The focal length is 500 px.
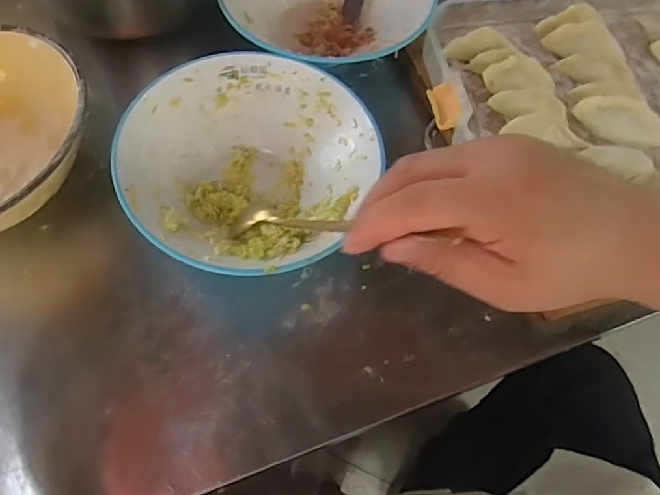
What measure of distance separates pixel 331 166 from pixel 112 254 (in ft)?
0.63

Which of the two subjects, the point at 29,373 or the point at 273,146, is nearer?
the point at 29,373

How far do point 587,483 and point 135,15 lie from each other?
25.67 inches

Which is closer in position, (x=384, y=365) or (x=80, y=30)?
(x=384, y=365)

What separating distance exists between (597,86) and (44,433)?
50.8cm

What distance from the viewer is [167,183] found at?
377mm

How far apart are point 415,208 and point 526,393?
0.58 m

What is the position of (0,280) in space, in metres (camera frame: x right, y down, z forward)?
(-0.261, 0.027, 0.369)

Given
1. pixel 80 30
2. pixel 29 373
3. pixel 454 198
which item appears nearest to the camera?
pixel 454 198

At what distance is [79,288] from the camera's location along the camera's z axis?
1.226 feet

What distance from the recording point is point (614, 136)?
448 mm

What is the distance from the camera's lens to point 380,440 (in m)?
1.13

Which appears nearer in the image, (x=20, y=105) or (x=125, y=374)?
(x=125, y=374)

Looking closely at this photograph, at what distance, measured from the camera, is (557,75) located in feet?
1.60

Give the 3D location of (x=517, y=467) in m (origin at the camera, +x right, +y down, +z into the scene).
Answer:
(0.250, 0.300, 0.727)

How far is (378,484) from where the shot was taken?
1.11m

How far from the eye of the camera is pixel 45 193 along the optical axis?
0.37 meters

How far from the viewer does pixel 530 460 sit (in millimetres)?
710

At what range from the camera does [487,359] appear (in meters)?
0.39

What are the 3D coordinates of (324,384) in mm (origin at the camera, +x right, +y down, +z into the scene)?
(-5, 98, 364)

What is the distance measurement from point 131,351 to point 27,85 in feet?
0.82

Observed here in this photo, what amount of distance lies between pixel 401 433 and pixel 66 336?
939 millimetres

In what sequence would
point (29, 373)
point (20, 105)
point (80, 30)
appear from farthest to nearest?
1. point (80, 30)
2. point (20, 105)
3. point (29, 373)
